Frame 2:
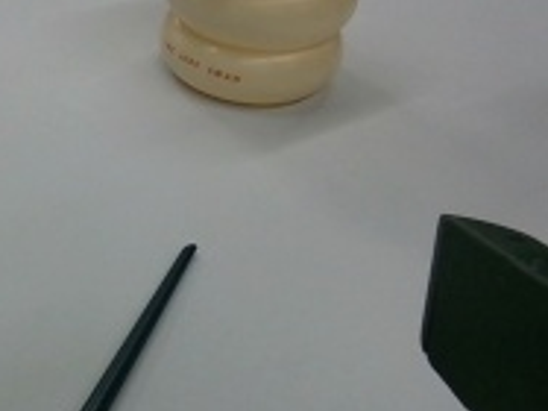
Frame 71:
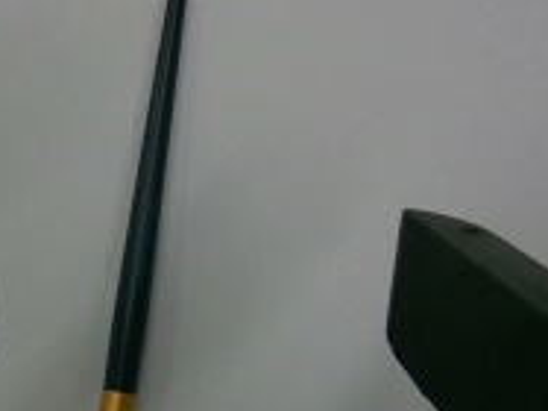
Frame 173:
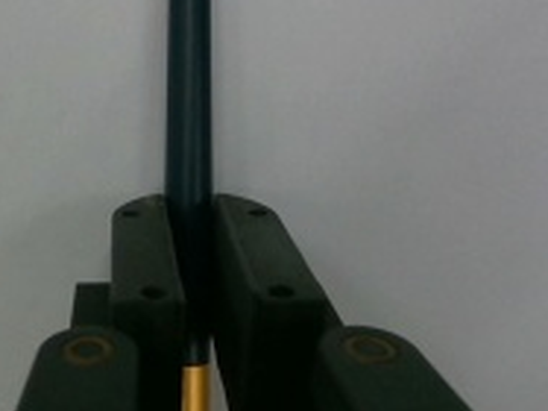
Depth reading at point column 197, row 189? Roughly 3.8 inches.
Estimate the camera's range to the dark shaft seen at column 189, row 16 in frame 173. Roughly 4.0 inches.
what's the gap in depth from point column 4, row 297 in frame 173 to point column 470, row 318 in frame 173 Roughly 0.8 inches.
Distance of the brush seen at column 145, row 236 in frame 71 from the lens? Roughly 6.0 inches.
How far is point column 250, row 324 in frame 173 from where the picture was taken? Roughly 2.9 inches.
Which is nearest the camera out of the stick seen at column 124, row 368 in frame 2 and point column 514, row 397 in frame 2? Point column 514, row 397 in frame 2.
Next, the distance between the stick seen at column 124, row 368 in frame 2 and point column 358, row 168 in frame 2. Roughly 6.5 inches.
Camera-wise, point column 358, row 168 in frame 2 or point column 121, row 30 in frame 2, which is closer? Point column 358, row 168 in frame 2.
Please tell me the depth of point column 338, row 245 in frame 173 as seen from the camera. Roughly 4.6 inches.
